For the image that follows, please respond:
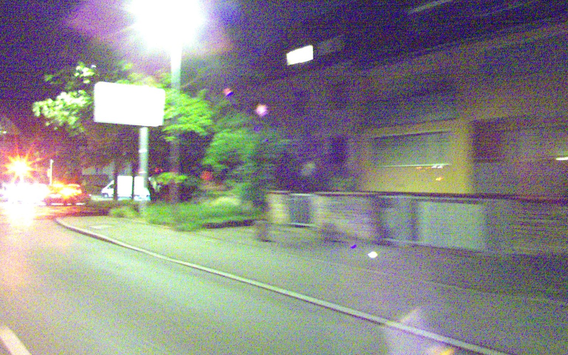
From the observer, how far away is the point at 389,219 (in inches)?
385

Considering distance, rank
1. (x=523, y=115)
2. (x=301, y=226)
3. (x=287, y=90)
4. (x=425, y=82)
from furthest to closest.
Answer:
1. (x=287, y=90)
2. (x=425, y=82)
3. (x=523, y=115)
4. (x=301, y=226)

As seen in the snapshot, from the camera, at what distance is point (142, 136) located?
17.9 metres

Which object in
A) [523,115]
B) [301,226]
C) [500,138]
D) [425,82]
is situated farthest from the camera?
[425,82]

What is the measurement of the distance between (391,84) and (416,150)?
145 inches

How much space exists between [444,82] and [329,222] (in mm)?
9594

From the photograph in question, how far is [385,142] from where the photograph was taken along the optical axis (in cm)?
1628

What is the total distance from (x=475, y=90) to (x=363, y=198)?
6.77 m

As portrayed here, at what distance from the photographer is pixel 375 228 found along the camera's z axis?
997 centimetres

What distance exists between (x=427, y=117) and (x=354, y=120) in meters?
4.36

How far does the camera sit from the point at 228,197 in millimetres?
14295

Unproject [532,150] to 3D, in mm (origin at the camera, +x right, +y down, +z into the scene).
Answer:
(8809, -924, 13306)

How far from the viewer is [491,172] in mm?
13078

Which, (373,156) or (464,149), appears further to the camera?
(373,156)

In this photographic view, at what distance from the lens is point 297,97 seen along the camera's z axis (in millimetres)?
21344

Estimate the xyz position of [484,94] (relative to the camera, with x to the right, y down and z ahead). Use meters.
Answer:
(7.10, -2.87, 13.27)

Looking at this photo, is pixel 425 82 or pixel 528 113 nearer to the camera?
pixel 528 113

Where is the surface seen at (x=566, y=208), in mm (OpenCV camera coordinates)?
(5352, 562, 7137)

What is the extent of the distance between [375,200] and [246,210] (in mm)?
4621

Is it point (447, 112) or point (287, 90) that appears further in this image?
point (287, 90)

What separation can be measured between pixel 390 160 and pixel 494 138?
398 cm

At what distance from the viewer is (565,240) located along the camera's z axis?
710 cm

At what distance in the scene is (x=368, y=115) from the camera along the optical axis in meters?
16.5
